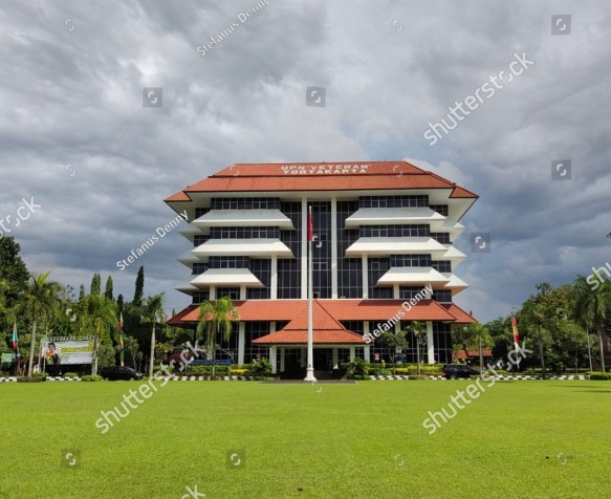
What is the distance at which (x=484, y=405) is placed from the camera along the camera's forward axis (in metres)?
19.7

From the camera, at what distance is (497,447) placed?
34.0ft

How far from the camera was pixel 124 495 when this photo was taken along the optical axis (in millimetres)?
7064

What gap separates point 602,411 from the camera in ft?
57.0

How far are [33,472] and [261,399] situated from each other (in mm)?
14921

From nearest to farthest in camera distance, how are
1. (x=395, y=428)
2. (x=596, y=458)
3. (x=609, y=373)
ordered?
1. (x=596, y=458)
2. (x=395, y=428)
3. (x=609, y=373)

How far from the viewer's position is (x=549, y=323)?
183 feet

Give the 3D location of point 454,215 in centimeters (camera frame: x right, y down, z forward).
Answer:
(1937, -442, 6652)

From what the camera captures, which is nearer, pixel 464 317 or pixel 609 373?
pixel 609 373

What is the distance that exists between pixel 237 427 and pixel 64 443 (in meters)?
4.21

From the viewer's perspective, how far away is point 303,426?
44.8 feet

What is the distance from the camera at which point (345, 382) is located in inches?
1605

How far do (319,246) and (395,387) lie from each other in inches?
1142

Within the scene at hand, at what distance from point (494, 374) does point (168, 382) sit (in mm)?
27920

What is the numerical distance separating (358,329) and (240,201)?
2037 cm

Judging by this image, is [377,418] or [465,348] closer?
[377,418]

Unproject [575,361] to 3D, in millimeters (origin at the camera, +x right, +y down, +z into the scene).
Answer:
(33555, 13846, 62565)

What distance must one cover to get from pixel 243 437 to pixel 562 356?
61166mm

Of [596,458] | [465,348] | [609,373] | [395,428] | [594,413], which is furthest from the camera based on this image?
[465,348]

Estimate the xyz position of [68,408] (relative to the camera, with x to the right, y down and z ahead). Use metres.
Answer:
(-8.96, 6.02, 19.45)

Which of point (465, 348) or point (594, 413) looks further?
point (465, 348)

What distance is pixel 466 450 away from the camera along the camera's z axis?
10045mm

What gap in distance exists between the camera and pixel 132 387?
34.1 metres
